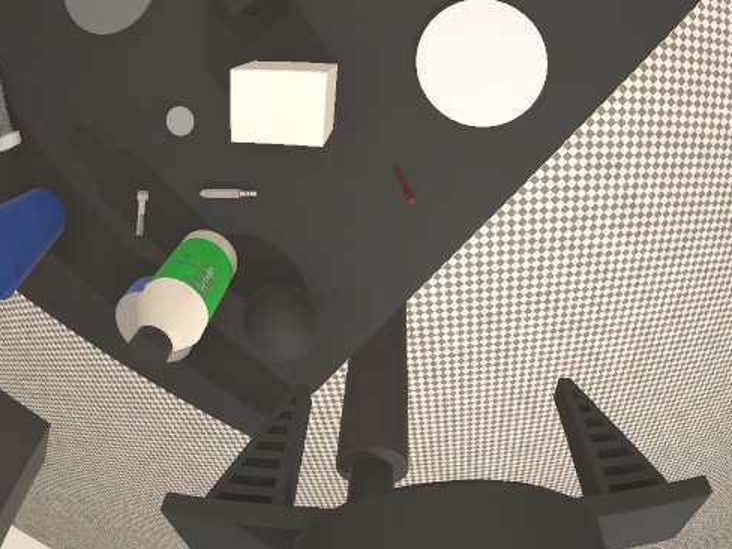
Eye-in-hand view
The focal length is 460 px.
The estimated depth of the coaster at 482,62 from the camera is 29.3 centimeters.
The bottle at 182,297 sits 30.8 centimeters from the camera.
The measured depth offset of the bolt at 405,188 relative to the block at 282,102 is 7.5 centimeters.
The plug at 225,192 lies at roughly 35.6 centimeters from the camera.
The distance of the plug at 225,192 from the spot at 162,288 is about 9.6 centimeters.
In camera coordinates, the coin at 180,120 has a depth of 33.0 centimeters.
